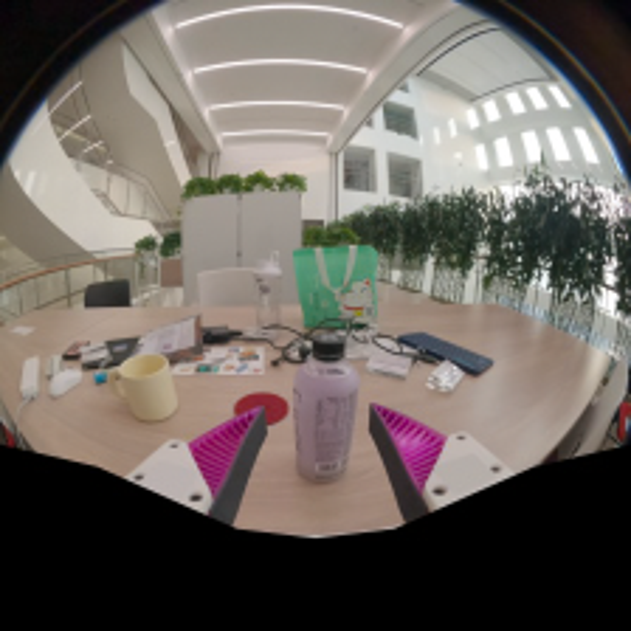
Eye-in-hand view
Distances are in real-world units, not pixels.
- Any idea how far the spot at (187, 204) is from the spot at (294, 519)? Round it. Write numbers in words.
- Three hundred forty-eight centimetres
- Tell me the distance between the camera and the spot at (266, 359). Round it. Write numbers in words.
- Fifty-six centimetres
- In this picture, how far from the camera is the spot at (294, 519)? Round it. Write numbers in words.
- Eighteen centimetres
- Tell me the distance from the viewpoint to the spot at (226, 221). Round it. Write numbers in words.
- Two hundred eighty-six centimetres
- The spot at (187, 204) and the spot at (232, 280): which of them is farther from the lens?
- The spot at (187, 204)
- Is it the spot at (412, 212) or the spot at (142, 254) that's closer to the camera?
- The spot at (142, 254)
